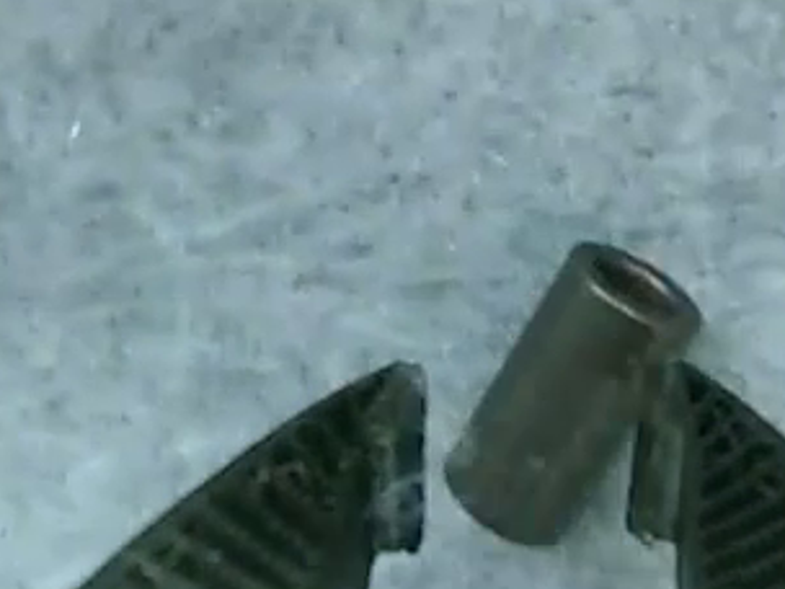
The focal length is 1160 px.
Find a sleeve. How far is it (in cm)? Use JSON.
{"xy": [571, 388], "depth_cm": 13.4}
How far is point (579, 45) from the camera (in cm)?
14.4
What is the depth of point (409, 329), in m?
0.158
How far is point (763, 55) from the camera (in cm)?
13.6
